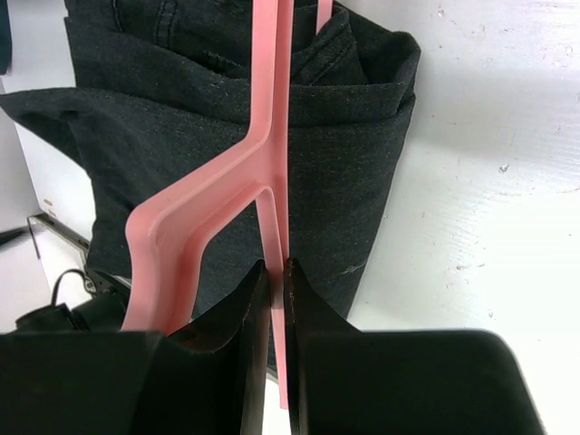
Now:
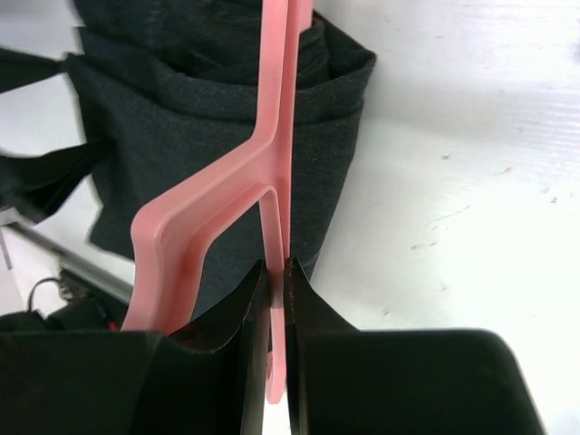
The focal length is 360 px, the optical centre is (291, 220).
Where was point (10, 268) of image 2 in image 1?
[39, 258]
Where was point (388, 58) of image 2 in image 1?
[442, 53]
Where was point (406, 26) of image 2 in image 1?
[466, 18]
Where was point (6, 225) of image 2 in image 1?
[36, 215]
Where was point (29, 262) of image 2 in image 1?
[56, 253]
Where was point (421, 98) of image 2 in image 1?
[479, 101]
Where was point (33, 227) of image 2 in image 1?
[61, 220]
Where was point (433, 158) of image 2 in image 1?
[489, 169]
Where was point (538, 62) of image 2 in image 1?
out of view
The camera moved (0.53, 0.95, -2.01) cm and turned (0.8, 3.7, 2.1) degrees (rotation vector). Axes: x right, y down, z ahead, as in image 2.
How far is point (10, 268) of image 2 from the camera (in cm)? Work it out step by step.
In image 1: (39, 258)
Lens distortion: small
With the camera's turn undone = (39, 258) rotated by (-0.8, -3.7, -2.1) degrees = (4, 275)
Disparity in y = 275 − 268 = 7 px, too small to triangulate
Depth by eye ≈ 68.0 cm
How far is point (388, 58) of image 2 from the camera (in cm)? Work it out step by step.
In image 1: (442, 53)
Lens distortion: small
With the camera's turn undone = (442, 53) rotated by (-0.8, -3.7, -2.1) degrees = (409, 58)
Disparity in x = 409 − 388 = 21 px
Pixels from centre = 409 − 291 = 118 px
Depth = (focal length × move right − pixels from centre × move ahead) ÷ disparity = (360 × 0.53 − 118 × (-2.01)) ÷ 21 = (190.8 − (-237.18)) ÷ 21 = 427.98 ÷ 21 = 20.4 cm
